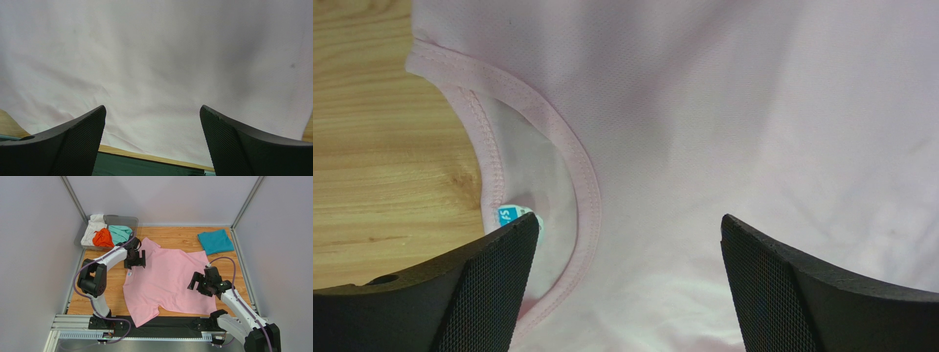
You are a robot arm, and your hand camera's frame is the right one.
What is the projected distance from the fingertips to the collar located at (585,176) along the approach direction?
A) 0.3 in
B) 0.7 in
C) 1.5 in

C

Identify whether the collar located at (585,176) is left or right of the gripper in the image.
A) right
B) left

B

